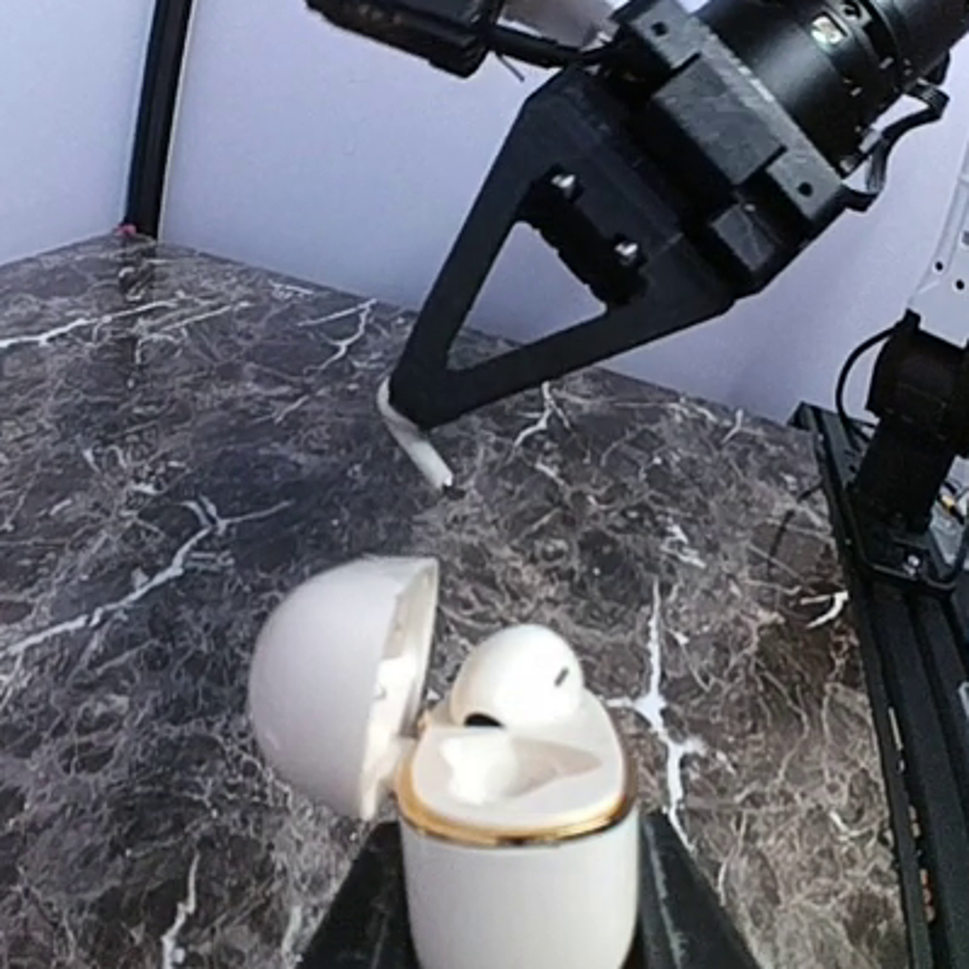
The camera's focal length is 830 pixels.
Is the charging case seen at <516, 814> past the 0.95 in mark from the gripper's fingertips when measured in a straight line? Answer: yes
Should the gripper go up or down in the frame to retreat from the white seated earbud seen at <520, 681>? Answer: down
